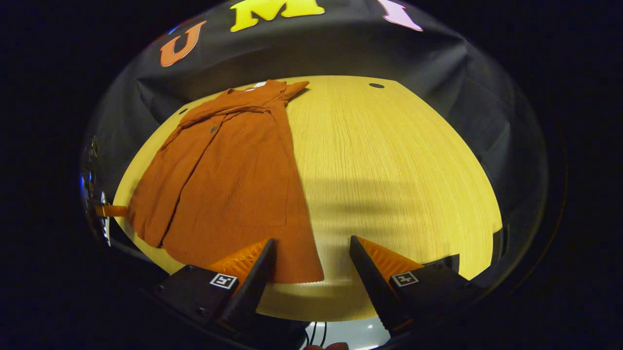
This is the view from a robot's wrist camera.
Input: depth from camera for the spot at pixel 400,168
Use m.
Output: about 0.195 m
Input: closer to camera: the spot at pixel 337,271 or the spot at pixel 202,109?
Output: the spot at pixel 337,271
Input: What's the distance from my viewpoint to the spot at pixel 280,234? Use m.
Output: about 0.153 m
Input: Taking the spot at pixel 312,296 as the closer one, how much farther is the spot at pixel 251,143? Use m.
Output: about 0.136 m
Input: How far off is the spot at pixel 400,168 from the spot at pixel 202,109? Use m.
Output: about 0.546 m
